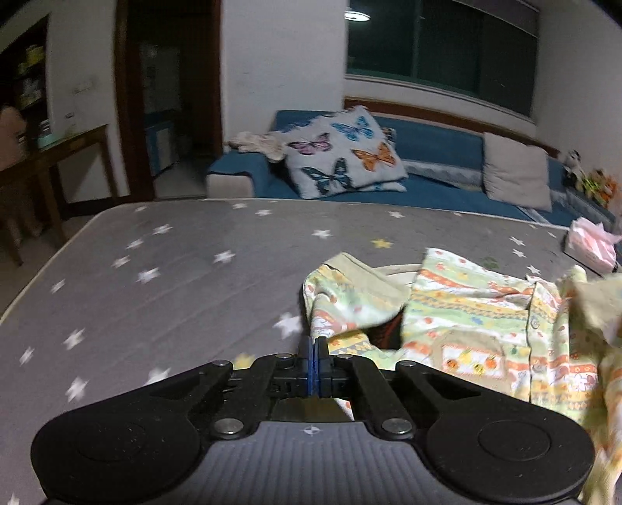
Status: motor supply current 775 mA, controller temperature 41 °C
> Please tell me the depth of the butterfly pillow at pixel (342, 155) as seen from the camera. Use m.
1.35
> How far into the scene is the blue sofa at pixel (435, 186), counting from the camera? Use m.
1.63
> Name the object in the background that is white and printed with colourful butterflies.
It is a pillow.
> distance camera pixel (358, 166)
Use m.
1.36
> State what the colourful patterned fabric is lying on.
The patterned fabric is lying on a grey surface printed with stars.
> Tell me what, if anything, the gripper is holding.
The gripper doesn't appear to be holding anything.
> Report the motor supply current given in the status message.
The motor supply current is 775 mA.
